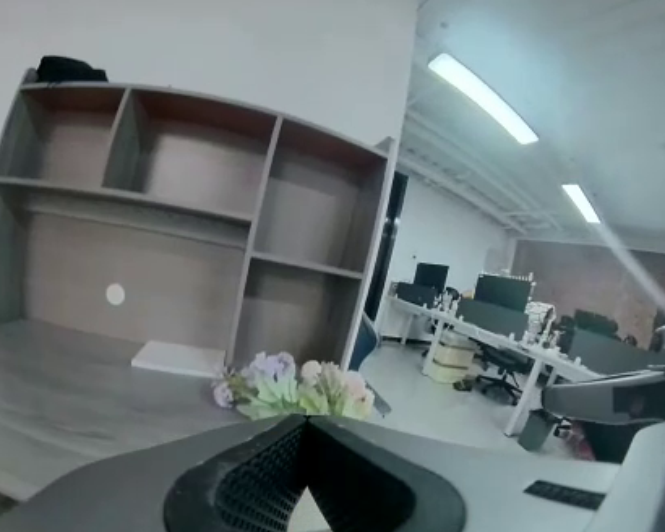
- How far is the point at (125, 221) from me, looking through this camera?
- 17.3 inches
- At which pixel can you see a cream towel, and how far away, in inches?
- Cream towel not found
